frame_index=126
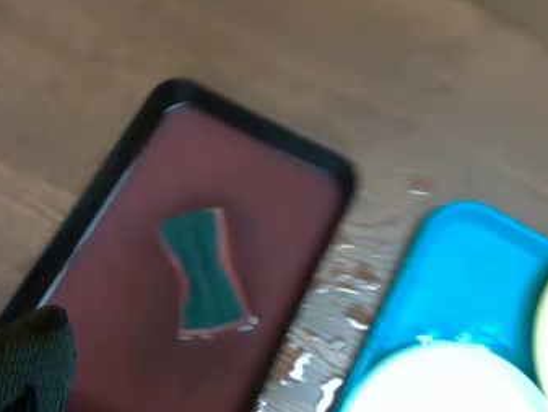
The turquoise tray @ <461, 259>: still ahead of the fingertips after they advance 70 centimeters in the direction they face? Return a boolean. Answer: false
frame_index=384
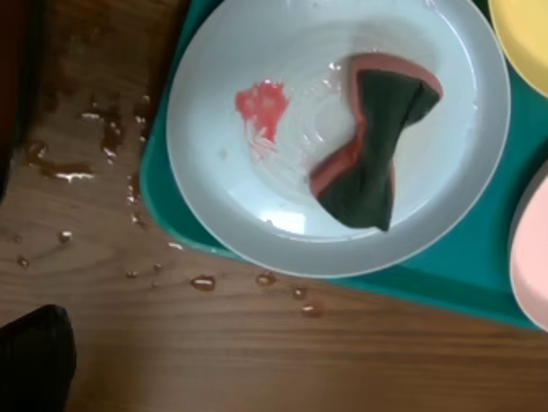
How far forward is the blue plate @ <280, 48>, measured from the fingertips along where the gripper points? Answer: around 20.0 centimeters
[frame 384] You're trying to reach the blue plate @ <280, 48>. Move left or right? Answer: left
